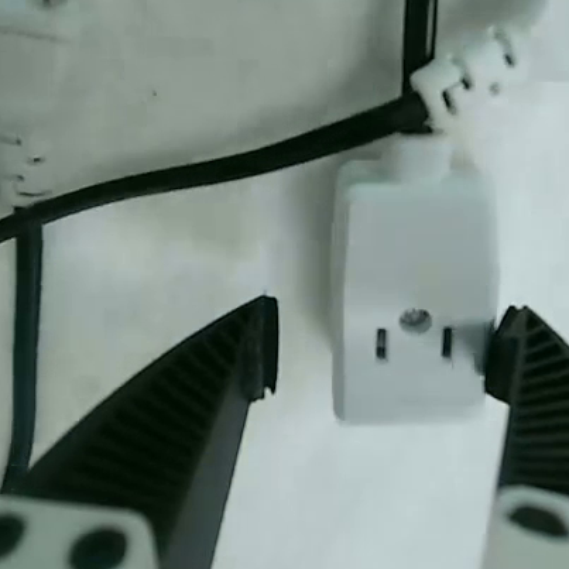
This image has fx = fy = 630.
If the camera pans left, will the white two-prong plug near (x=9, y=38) drift toward the middle of the frame? -> yes
Printing this photo line by line beginning at the top, would the white rectangular outlet socket block near (x=412, y=236) start printing earlier than the white two-prong plug? -> no
With x increasing to the right across the image, is the x-coordinate of the white two-prong plug greater than that of the white rectangular outlet socket block near (x=412, y=236)? -> no
Which of the white two-prong plug or the white rectangular outlet socket block near (x=412, y=236) survives longer if the picture is cropped downward from its top? -> the white rectangular outlet socket block
